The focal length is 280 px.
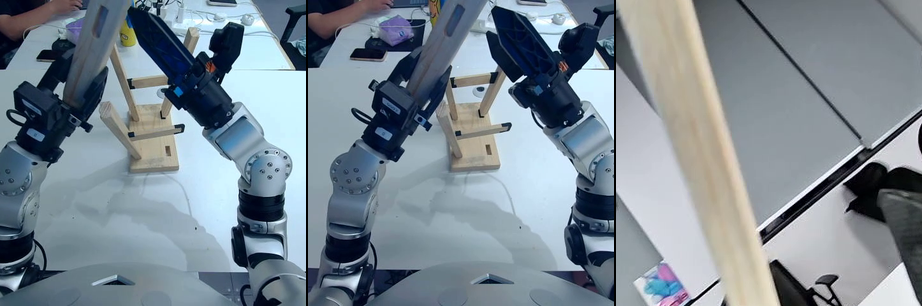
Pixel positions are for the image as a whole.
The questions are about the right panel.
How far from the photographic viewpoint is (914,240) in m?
0.079

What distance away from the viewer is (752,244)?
0.111m

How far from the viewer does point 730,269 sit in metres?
0.112

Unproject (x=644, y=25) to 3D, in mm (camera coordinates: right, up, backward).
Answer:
(-42, 42, -96)

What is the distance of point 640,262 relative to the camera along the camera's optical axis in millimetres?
1496

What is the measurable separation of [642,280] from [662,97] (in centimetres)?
170.4

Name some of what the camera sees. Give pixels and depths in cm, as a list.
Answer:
- held leg [696, 158]: 10.1 cm

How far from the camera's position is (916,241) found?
7.8 cm

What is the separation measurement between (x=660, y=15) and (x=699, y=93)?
0.027 meters

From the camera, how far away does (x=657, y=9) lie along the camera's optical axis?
94 millimetres

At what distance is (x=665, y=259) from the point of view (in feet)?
4.934

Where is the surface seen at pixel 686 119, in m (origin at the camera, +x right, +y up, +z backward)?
(-0.029, 0.012, -0.098)

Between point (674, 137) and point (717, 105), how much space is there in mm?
19

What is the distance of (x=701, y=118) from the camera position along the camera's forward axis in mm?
98
